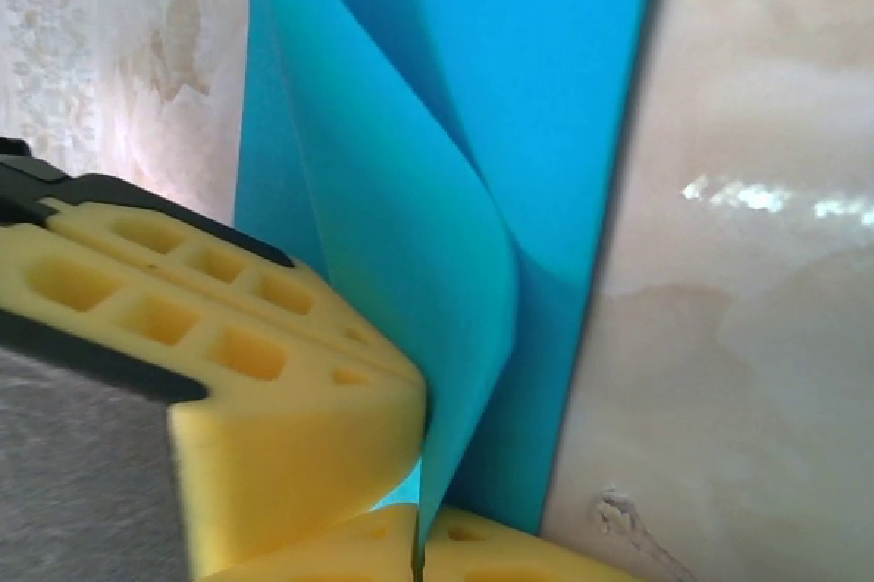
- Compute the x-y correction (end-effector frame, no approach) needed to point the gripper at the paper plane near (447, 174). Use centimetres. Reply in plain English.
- Just 0.4 centimeters right and 5.4 centimeters up.
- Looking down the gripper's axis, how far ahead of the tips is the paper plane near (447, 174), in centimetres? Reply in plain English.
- Roughly 1.3 centimeters.
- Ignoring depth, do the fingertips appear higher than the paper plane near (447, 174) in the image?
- No.
